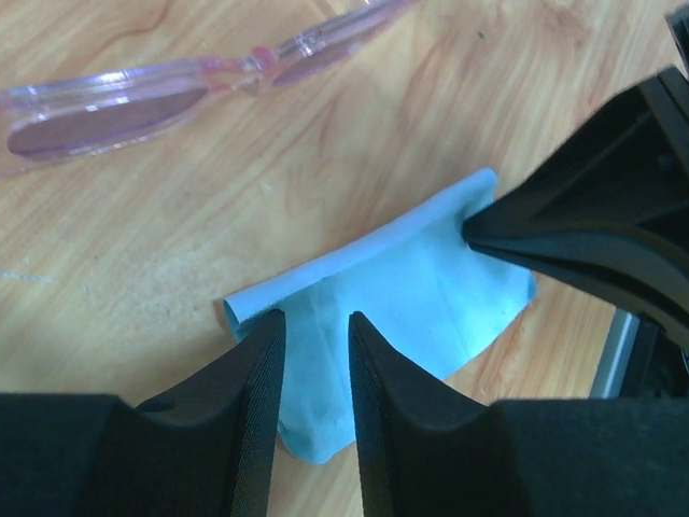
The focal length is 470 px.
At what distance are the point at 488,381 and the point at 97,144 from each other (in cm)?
17.2

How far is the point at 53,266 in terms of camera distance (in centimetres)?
12.1

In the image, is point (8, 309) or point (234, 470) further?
point (8, 309)

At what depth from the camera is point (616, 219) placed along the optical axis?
137mm

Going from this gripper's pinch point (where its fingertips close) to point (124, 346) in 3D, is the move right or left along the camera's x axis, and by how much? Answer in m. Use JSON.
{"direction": "left", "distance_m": 0.052}

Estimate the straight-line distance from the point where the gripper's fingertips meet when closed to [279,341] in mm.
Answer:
24

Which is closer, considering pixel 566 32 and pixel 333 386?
pixel 333 386

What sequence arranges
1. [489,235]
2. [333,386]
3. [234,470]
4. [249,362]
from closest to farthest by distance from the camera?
[234,470]
[249,362]
[333,386]
[489,235]

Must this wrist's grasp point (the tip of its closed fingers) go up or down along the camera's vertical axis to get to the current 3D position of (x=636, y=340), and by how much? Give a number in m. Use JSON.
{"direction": "down", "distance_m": 0.025}

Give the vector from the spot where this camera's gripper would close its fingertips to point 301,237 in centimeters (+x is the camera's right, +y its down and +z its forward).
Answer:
(-0.5, -2.7, 1.4)

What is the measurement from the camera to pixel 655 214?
11.9 centimetres

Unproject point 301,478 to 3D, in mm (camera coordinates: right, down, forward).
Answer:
(-14, 72, 150)

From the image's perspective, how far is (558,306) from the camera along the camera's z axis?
0.765ft

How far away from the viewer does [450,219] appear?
0.196 meters

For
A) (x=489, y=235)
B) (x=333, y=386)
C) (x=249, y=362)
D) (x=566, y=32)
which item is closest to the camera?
(x=249, y=362)

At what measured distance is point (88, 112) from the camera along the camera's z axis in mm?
99

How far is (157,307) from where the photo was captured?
134 mm

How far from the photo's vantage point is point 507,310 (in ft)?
0.685

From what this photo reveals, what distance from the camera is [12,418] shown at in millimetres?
31

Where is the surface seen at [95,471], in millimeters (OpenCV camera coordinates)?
(-18, 15, 31)

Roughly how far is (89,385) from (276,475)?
63 mm

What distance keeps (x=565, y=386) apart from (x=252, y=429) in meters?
0.195

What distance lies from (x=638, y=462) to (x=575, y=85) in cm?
28.6

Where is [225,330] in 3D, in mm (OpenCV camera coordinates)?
(-38, 22, 144)

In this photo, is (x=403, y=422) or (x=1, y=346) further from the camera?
(x=1, y=346)

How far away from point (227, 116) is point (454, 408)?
121mm
